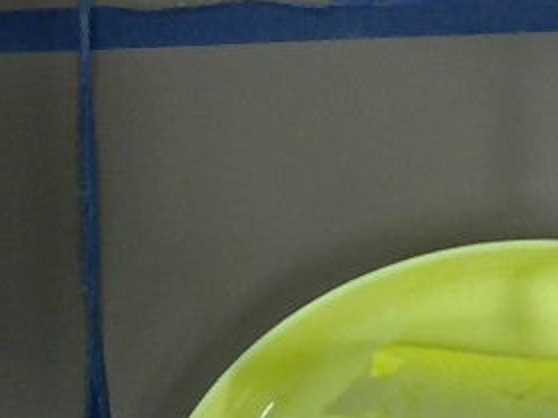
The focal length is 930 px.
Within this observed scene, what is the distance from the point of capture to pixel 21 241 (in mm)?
238

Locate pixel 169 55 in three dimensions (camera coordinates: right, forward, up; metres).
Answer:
(-0.026, 0.227, 0.036)

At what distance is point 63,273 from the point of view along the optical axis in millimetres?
236

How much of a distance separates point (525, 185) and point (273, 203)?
5.9cm

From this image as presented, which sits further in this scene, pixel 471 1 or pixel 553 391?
pixel 471 1

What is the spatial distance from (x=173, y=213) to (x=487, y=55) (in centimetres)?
8.3

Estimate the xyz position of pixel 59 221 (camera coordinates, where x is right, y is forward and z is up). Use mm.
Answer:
(-54, 236, -3)

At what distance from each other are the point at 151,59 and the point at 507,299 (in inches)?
3.99

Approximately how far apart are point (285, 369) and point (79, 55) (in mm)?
91

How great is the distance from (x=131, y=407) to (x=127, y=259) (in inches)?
1.47

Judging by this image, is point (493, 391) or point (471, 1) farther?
point (471, 1)

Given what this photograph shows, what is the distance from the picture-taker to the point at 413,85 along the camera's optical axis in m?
0.213

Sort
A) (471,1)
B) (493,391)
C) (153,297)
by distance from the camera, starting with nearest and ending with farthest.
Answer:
(493,391)
(471,1)
(153,297)

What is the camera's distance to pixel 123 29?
0.229 meters

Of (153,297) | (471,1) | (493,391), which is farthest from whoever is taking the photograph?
(153,297)

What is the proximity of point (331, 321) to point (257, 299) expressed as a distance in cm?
2.4

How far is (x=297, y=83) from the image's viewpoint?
0.219 meters

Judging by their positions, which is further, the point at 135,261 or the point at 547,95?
the point at 135,261

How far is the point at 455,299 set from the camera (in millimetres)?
204

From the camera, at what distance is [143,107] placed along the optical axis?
0.229 metres

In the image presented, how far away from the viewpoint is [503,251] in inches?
7.82

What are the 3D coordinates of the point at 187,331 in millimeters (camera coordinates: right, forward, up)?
(-23, 228, -30)

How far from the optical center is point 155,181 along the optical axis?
229 mm
